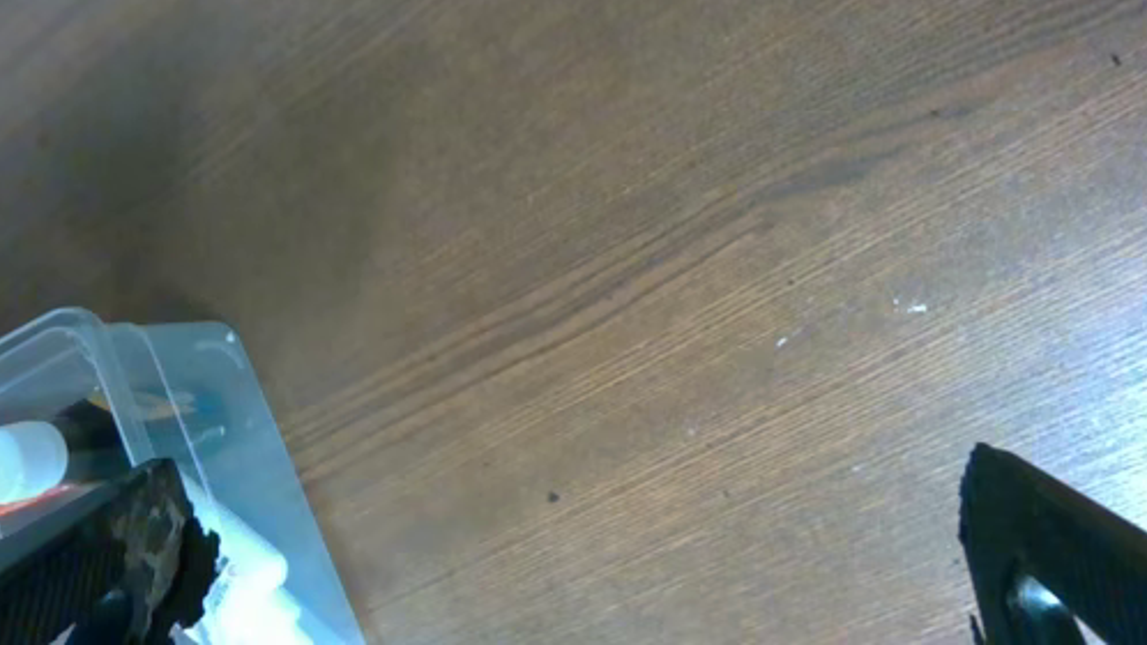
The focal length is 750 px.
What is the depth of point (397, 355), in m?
0.373
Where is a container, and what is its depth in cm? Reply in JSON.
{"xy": [166, 372], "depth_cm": 33.3}
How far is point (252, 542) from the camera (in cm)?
34.3
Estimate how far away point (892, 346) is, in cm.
31.2
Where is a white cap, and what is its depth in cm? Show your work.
Position in the image: (17, 452)
Opposite edges: (8, 424), (25, 499)
Size in the image = sqrt((25 - 8)^2 + (499 - 424)^2) = 77 px
Real size: about 3.0 cm
Distance = focal length * real size / size in the image = 750 * 3.0 / 77 = 29.2 cm
